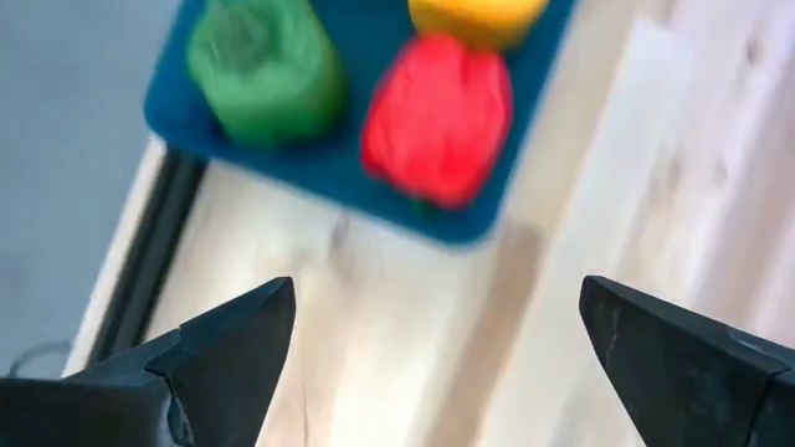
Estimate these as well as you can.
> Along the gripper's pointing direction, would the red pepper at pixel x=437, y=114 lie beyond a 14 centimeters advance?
No
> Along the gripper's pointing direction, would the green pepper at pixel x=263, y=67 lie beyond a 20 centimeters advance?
No
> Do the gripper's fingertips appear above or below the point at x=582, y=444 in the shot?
Above
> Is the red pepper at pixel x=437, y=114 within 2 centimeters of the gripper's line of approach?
No
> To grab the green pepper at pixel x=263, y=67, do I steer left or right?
left
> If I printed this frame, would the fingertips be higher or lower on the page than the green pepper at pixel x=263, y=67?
Lower
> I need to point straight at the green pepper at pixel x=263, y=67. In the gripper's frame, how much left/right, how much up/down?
Left 7.3 centimeters, then up 6.2 centimeters
